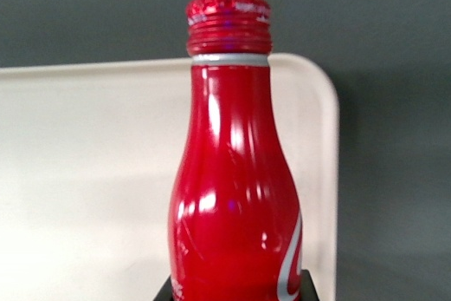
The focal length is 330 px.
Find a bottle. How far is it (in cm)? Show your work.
Position in the image: (235, 218)
Edge pixels: (174, 186), (294, 186)
Apparent span = 294 - 174 = 120 px
Physical span ~ 4.0 cm
Depth = focal length * physical span / apparent span = 330 * 4.0 / 120 = 11.0 cm
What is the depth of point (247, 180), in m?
0.102
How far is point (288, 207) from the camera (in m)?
0.109
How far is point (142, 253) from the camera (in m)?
0.242
